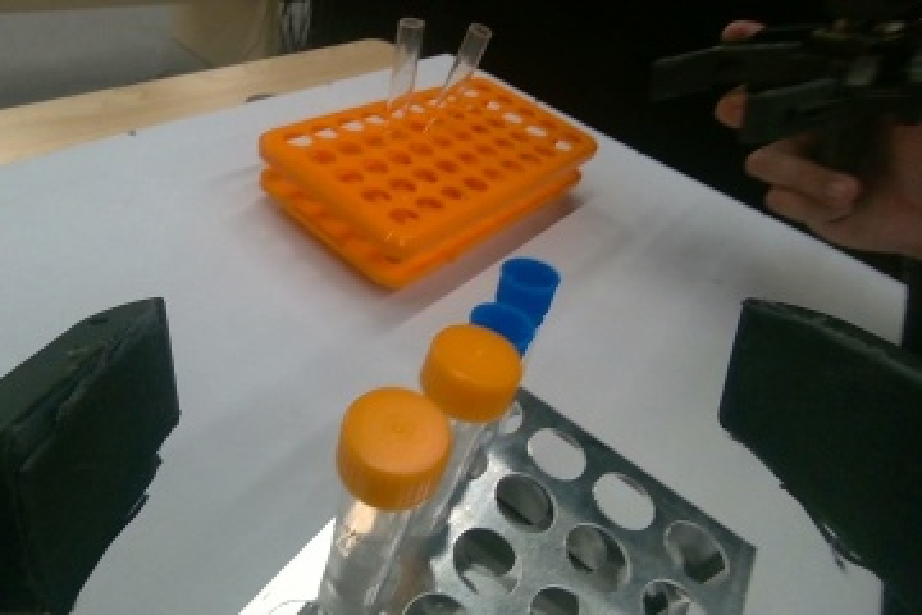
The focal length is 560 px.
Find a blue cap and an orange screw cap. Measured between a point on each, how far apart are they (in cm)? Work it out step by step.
Blue cap: pixel (531, 275), depth ≈ 15.4 cm
Orange screw cap: pixel (395, 442), depth ≈ 9.8 cm
Difference in the image plane ≈ 5.0 cm
Depth difference = 15.4 − 9.8 = 5.6 cm
Total distance = √(difference in the image plane² + depth difference²) = √(5.0² + 5.6²) = 7.5 cm
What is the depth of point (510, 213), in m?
0.383
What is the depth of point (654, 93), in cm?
35.7
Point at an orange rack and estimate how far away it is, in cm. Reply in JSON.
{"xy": [405, 185], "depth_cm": 33.2}
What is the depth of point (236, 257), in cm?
32.3
